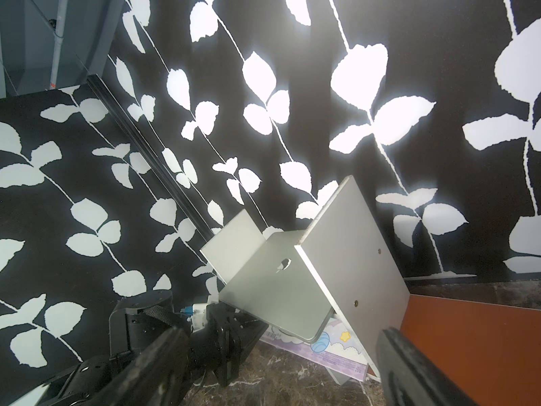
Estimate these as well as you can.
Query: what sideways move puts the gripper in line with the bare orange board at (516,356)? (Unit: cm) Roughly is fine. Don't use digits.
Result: Right twenty-eight centimetres.
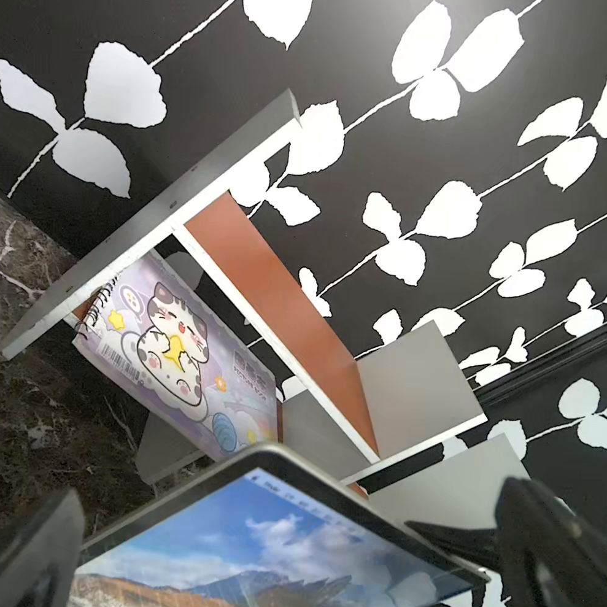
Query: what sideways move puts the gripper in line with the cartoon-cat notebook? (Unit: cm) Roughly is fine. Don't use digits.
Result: Left thirteen centimetres.
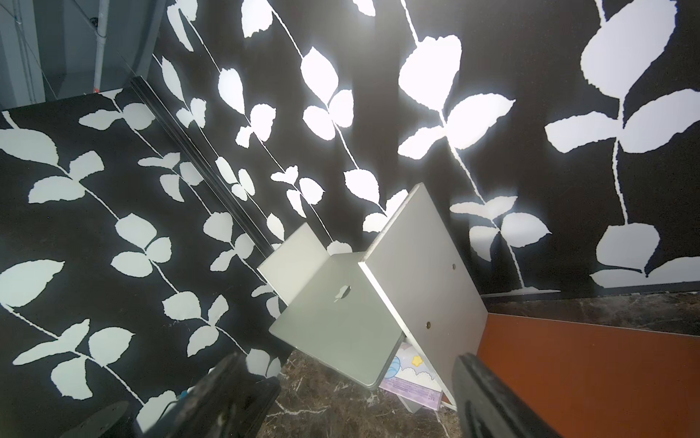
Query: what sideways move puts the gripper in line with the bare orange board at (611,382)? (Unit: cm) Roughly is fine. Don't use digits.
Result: Right twenty-eight centimetres.
